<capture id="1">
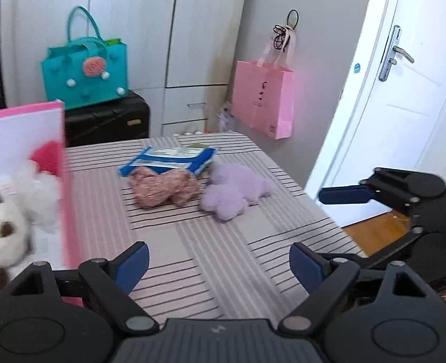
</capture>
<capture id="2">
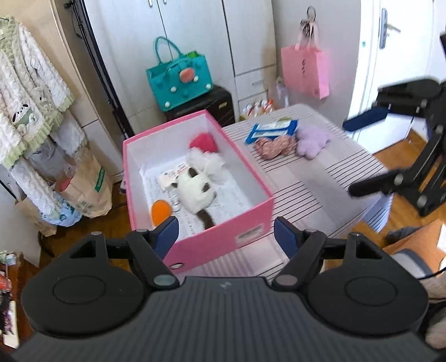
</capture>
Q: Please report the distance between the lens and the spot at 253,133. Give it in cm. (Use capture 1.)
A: about 118.6 centimetres
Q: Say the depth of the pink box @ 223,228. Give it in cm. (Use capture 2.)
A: about 26.8 centimetres
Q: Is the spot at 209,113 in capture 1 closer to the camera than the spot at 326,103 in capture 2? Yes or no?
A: no
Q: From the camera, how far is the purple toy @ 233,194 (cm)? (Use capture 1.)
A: about 34.7 centimetres
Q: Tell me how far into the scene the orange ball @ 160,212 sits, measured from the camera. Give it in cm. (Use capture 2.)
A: about 38.2 centimetres
